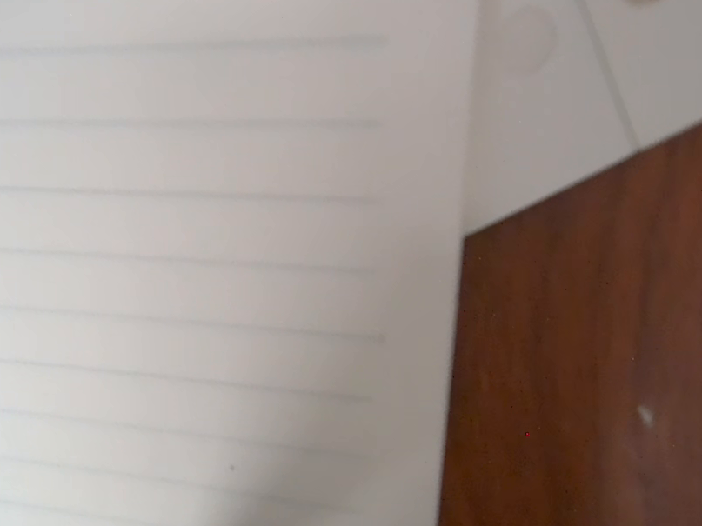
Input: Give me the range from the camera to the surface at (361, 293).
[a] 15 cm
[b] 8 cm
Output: [b] 8 cm
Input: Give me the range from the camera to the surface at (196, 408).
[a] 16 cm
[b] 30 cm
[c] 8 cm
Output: [c] 8 cm
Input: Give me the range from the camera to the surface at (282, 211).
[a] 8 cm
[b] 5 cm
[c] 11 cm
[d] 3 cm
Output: [a] 8 cm
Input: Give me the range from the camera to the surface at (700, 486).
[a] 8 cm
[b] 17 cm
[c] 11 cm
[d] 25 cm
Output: [a] 8 cm
